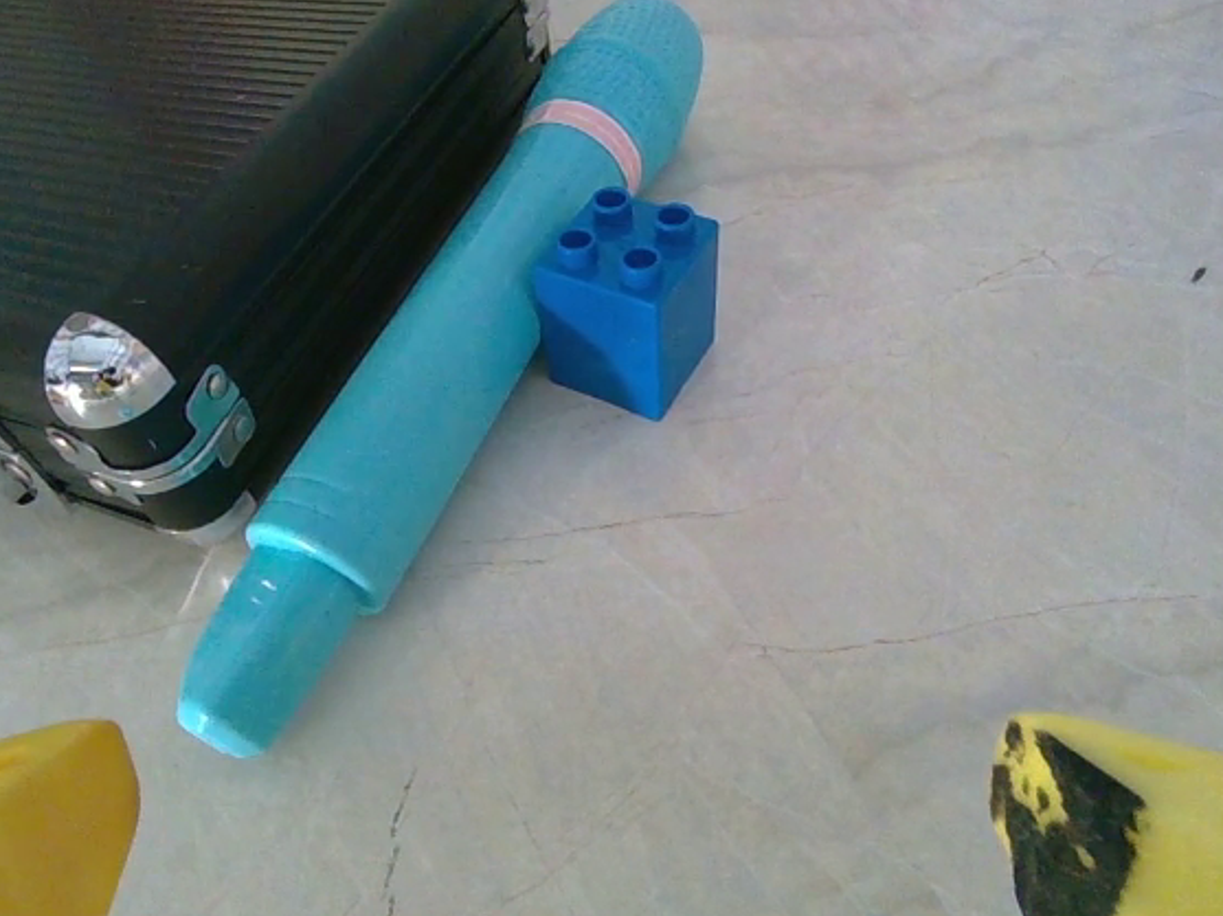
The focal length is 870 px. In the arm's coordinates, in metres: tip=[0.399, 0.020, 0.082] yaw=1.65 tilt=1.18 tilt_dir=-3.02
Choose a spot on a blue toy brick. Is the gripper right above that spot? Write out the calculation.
Blue toy brick: pixel (624, 299)
Where the gripper would land: (598, 914)
Offset right in the picture ≈ 0.012 m
Offset up in the picture ≈ 0.110 m
Picture right, in the arm's axes = (cos(yaw), sin(yaw)) = (cos(1.65), sin(1.65)) = (-0.079, 0.997)
Picture up, in the arm's axes = (-sin(yaw), cos(yaw)) = (-0.997, -0.079)
Move = offset right · picture right + offset up · picture up = 0.012 · (-0.079, 0.997) + 0.110 · (-0.997, -0.079) = (-0.111, 0.003) m
Goal = tip + move = (0.399, 0.020) + (-0.111, 0.003) = (0.288, 0.023) m
Distance to move = √((-0.111)² + 0.003²) = 0.111 m
Lined up (within 0.02 m)? 0.111 ≥ 0.02, so no
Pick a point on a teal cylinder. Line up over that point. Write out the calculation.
Teal cylinder: pixel (459, 356)
Where the gripper would land: (598, 914)
Offset right in the picture ≈ -0.024 m
Offset up in the picture ≈ 0.101 m
Picture right, in the arm's axes = (cos(yaw), sin(yaw)) = (cos(1.65), sin(1.65)) = (-0.079, 0.997)
Picture up, in the arm's axes = (-sin(yaw), cos(yaw)) = (-0.997, -0.079)
Move = offset right · picture right + offset up · picture up = -0.024 · (-0.079, 0.997) + 0.101 · (-0.997, -0.079) = (-0.099, -0.032) m
Goal = tip + move = (0.399, 0.020) + (-0.099, -0.032) = (0.300, -0.012) m
Distance to move = √((-0.099)² + (-0.032)²) = 0.104 m
Lined up to begin with (within 0.02 m)? 0.104 ≥ 0.02, so no
